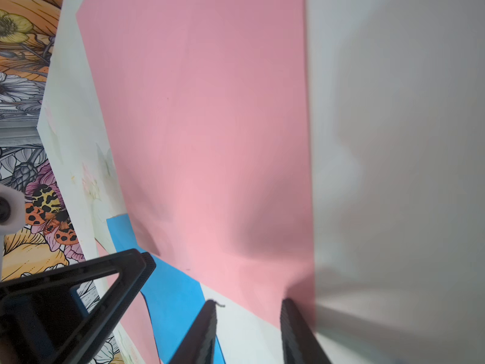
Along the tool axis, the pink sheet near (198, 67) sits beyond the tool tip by 1.3 in.
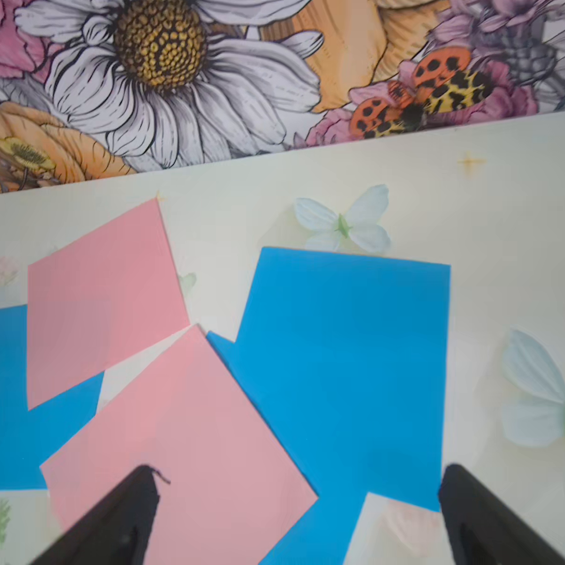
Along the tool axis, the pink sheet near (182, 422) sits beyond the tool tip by 6.0 in.
